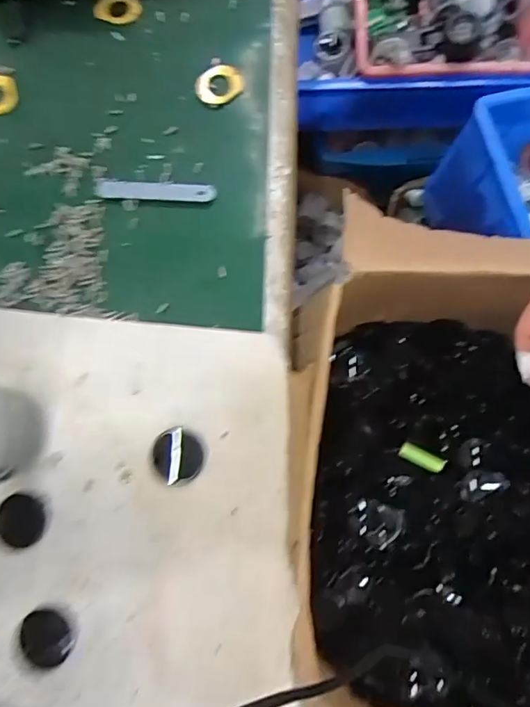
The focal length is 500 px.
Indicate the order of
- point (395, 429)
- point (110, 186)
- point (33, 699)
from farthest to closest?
point (395, 429) > point (110, 186) > point (33, 699)

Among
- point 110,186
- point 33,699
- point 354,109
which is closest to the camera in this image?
point 33,699

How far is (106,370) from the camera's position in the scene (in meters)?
0.38

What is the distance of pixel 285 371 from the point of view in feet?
1.21

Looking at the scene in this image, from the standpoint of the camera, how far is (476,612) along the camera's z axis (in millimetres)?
498

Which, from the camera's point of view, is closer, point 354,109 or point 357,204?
point 357,204

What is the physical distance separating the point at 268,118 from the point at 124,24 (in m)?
0.17

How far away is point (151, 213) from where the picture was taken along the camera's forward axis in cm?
40.6

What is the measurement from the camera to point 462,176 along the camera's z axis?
0.71m

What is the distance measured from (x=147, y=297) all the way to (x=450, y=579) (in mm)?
411

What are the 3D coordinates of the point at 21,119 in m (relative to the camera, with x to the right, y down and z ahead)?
(-0.211, -0.204, 0.429)

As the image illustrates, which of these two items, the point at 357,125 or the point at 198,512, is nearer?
the point at 198,512

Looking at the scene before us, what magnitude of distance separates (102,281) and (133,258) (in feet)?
0.10

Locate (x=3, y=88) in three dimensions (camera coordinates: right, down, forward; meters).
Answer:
(-0.230, -0.233, 0.434)

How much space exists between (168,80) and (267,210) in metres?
0.15

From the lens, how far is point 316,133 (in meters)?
0.85

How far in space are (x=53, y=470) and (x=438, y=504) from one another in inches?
15.90

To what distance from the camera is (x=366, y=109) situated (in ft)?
2.64

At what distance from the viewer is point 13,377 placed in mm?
377

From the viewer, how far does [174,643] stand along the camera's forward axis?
0.34 meters

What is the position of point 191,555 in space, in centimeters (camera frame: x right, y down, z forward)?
(-5.0, 13.6, 34.7)

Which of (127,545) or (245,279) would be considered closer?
(127,545)

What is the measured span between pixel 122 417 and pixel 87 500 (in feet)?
0.20
